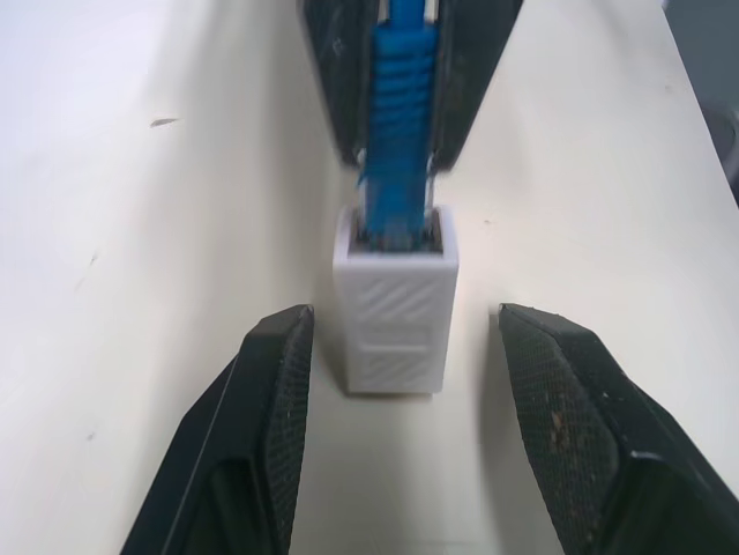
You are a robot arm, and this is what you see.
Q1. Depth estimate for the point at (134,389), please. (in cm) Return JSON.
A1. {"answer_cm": 9.6}

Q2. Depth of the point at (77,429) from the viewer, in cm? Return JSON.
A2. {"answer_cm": 9.1}

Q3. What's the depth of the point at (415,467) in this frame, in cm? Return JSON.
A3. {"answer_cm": 8.9}

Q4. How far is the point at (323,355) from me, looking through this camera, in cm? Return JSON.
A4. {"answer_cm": 9.9}

